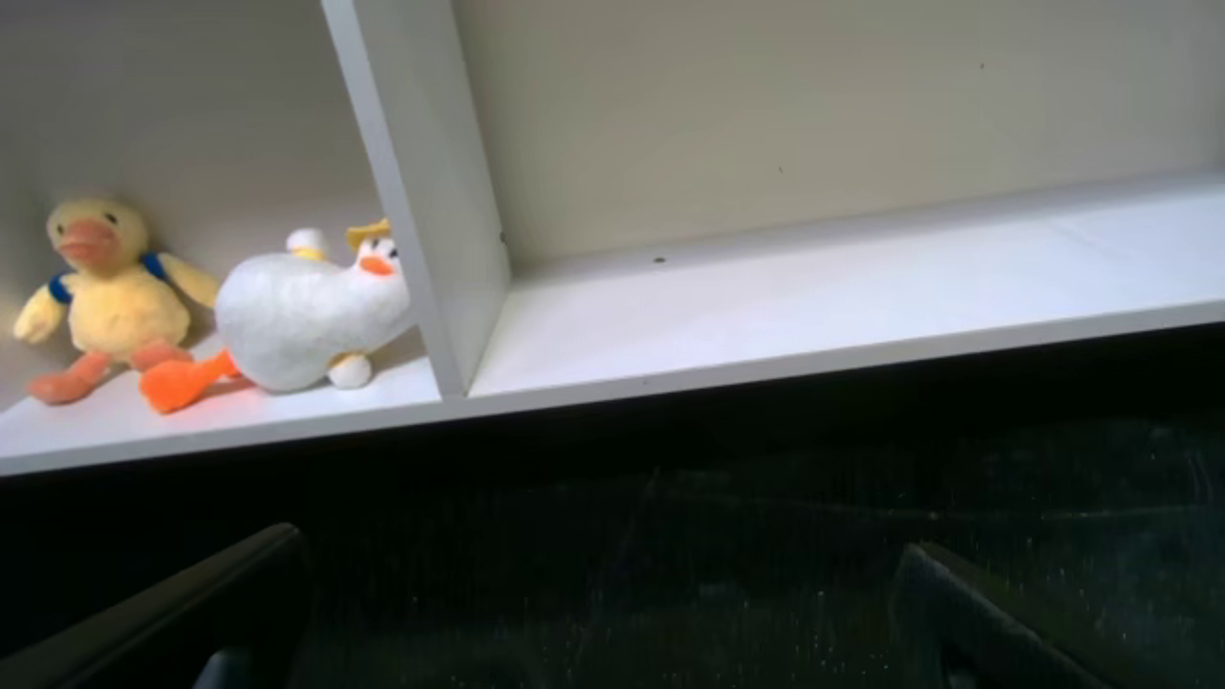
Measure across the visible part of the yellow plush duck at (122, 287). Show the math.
Physical span: about 11.4 cm
Opposite edges: (90, 390), (143, 222)
Apparent span = sqrt((143 - 90)^2 + (390 - 222)^2) = 176 px
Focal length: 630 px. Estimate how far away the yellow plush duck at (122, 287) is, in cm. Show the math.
Distance = focal length * physical span / apparent span = 630 * 11.4 / 176 = 40.8 cm
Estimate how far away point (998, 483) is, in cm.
34.2
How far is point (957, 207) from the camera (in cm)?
47.1
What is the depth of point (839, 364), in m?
0.31
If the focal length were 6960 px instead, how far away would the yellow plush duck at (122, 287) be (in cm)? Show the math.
Distance = focal length * physical span / apparent span = 6960 * 11.4 / 176 = 450.8 cm
